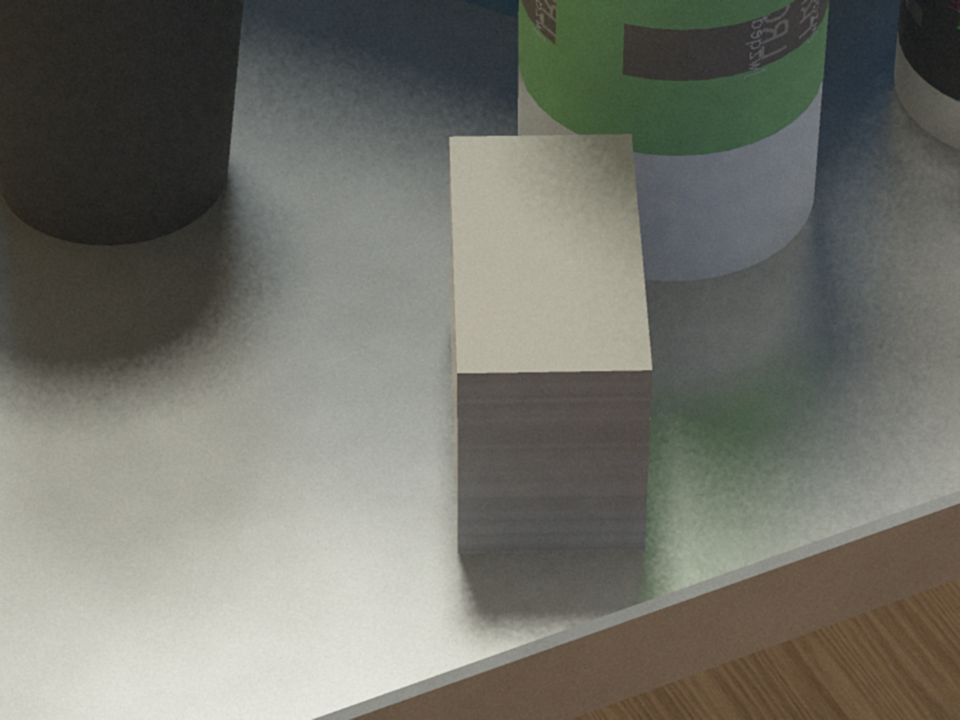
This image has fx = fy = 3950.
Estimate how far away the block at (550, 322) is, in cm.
95.0
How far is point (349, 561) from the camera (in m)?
0.910
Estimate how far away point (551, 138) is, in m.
0.936
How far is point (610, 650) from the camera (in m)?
0.902
